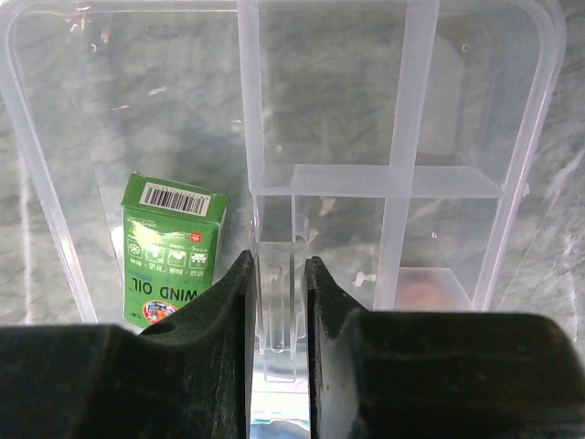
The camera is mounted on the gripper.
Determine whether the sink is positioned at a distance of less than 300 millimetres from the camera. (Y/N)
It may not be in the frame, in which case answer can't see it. can't see it
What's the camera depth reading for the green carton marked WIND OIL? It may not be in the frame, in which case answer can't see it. Approximately 126 millimetres.
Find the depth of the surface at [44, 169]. The camera is 151 millimetres from the surface at [44, 169].
